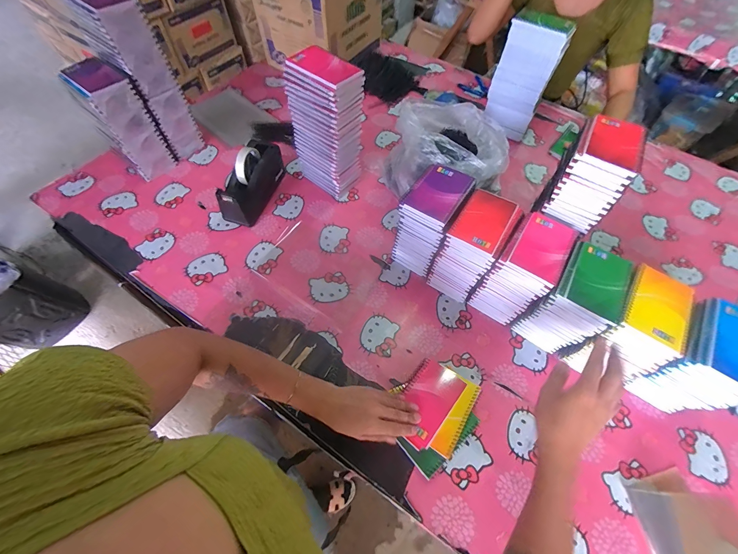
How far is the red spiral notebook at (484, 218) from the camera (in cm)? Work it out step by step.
Endpoints: (499, 196), (472, 245)
Physical size: about 9.9 cm
Apparent size = sqrt((499 - 472)^2 + (245 - 196)^2) = 56 px
Focal length: about 310 px
Depth = focal length * physical size / apparent size = 310 * 9.9 / 56 = 54.8 cm
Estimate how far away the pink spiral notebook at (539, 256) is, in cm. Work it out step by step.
Endpoints: (557, 220), (531, 274)
Physical size: about 10.1 cm
Apparent size = sqrt((557 - 531)^2 + (274 - 220)^2) = 60 px
Depth = focal length * physical size / apparent size = 310 * 10.1 / 60 = 52.2 cm
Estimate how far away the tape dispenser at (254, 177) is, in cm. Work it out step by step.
Endpoints: (273, 143), (228, 221)
Physical size: about 21.7 cm
Apparent size = sqrt((273 - 228)^2 + (221 - 143)^2) = 90 px
Depth = focal length * physical size / apparent size = 310 * 21.7 / 90 = 74.7 cm
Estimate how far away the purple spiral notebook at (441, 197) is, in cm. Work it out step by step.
Endpoints: (400, 217), (473, 179)
Physical size: about 15.2 cm
Apparent size = sqrt((473 - 400)^2 + (217 - 179)^2) = 82 px
Depth = focal length * physical size / apparent size = 310 * 15.2 / 82 = 57.5 cm
